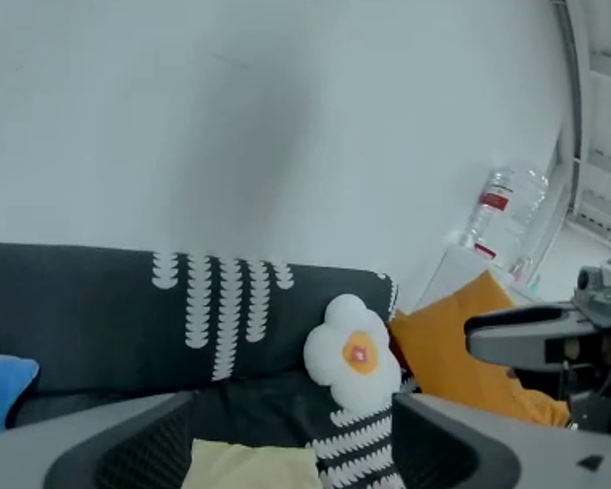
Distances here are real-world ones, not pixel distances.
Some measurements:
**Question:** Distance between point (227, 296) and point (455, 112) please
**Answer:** about 89.1 centimetres

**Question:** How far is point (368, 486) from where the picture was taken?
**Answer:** about 32.2 centimetres

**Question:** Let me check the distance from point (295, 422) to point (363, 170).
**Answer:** about 63.0 centimetres

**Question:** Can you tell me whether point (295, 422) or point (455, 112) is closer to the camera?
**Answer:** point (295, 422)

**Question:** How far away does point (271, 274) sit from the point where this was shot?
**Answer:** about 54.3 centimetres

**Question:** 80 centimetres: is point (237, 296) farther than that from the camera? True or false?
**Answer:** false

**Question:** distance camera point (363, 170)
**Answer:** about 61.4 centimetres

